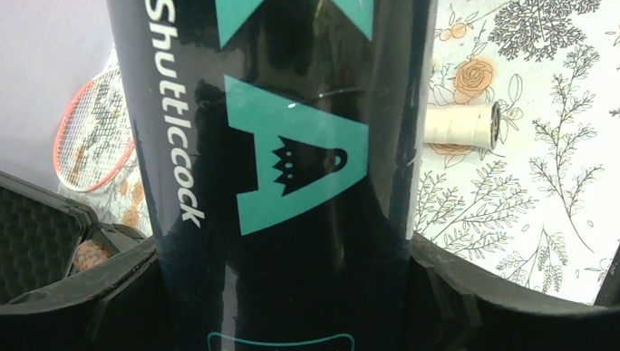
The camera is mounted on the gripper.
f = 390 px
<question>The surface at 114,107 closer than 310 millimetres to the lens?</question>
<answer>no</answer>
<question>Need depth of the surface at 446,161 from the camera. Roughly is fine.</question>
<answer>around 286 millimetres</answer>
<question>How far is the surface at 494,219 away from the surface at 400,269? Roughly is fine.</question>
<answer>around 200 millimetres</answer>
<question>Report the depth value at the surface at 494,219. Roughly is fine.</question>
<answer>around 260 millimetres</answer>
